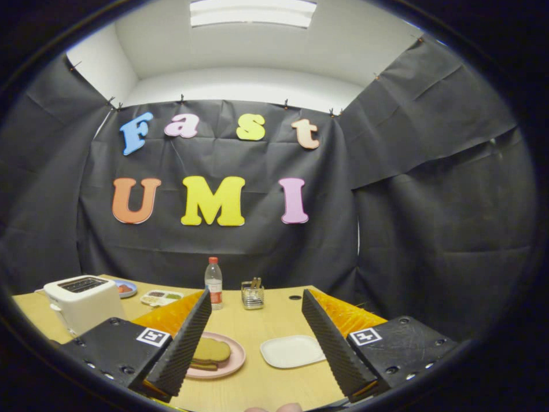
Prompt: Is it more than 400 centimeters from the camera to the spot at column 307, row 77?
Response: no

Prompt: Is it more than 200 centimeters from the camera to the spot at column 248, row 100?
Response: no

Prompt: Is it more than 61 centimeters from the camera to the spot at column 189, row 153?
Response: yes

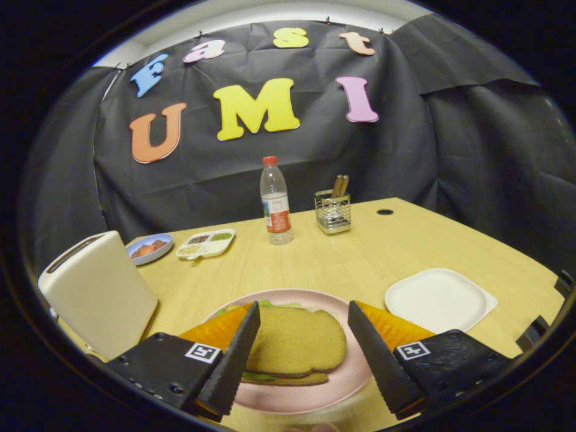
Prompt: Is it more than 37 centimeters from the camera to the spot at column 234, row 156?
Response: yes

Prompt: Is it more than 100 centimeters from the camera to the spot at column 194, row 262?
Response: no

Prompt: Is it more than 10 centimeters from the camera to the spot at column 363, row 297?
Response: yes

